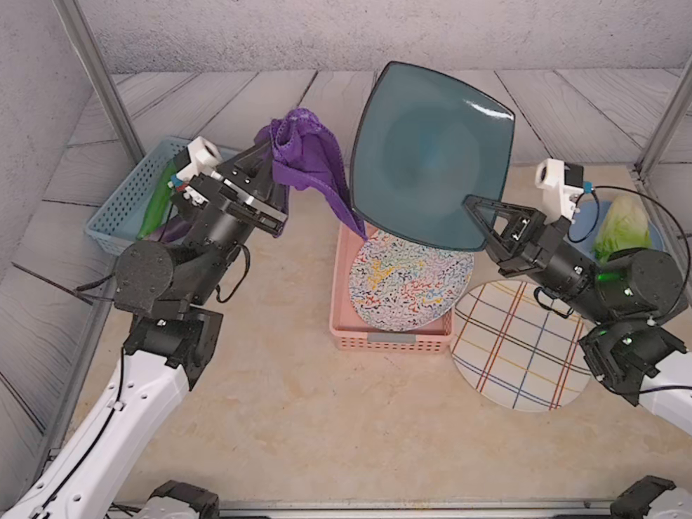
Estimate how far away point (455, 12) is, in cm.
98.8
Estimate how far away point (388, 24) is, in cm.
100.7
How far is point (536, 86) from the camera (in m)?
1.11
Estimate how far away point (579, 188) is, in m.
0.60
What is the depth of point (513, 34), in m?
1.02
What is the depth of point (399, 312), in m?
0.95
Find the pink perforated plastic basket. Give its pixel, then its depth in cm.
(349, 333), 88.9 cm
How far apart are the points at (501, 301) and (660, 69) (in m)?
0.58
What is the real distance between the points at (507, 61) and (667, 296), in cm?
67.6
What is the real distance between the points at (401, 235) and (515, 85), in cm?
67.5
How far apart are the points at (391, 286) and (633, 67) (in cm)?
66.3
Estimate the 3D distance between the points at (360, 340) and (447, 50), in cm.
58.2
